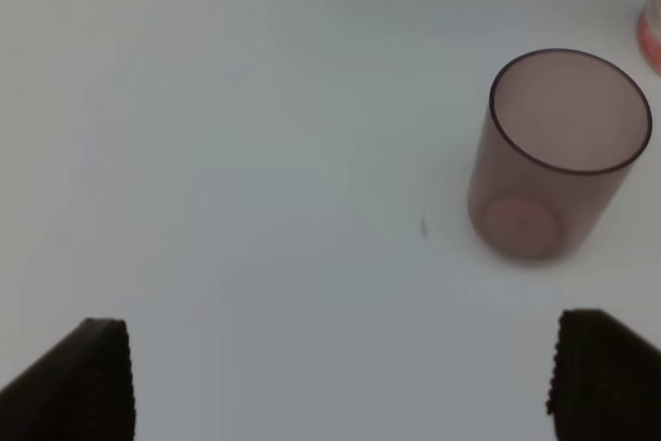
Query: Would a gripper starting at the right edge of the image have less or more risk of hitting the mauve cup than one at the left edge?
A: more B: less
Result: A
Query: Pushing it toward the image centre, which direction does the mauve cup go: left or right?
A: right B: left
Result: B
